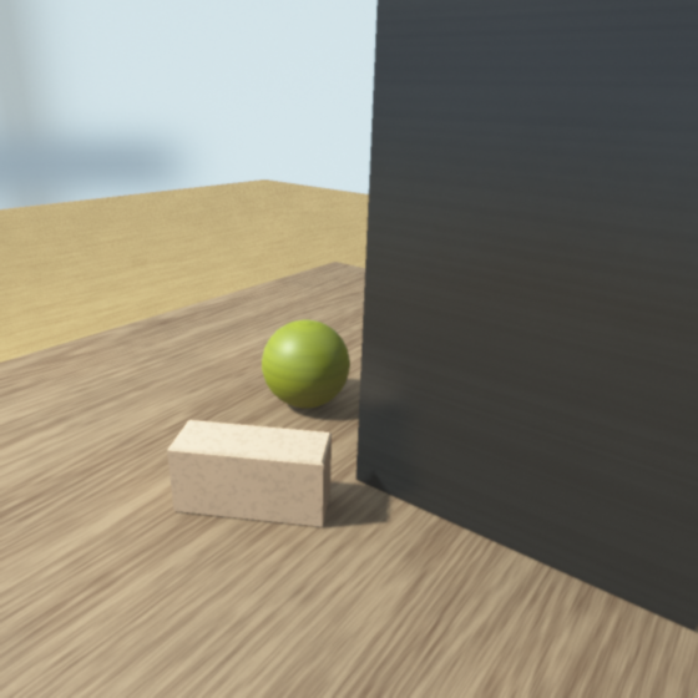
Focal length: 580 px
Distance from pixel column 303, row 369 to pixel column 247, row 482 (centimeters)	6.9 cm
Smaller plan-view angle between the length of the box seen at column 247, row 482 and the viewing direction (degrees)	84 deg
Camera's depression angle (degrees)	23 deg
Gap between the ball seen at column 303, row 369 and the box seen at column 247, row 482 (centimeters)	4.7 cm
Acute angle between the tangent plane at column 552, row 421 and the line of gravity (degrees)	0 deg
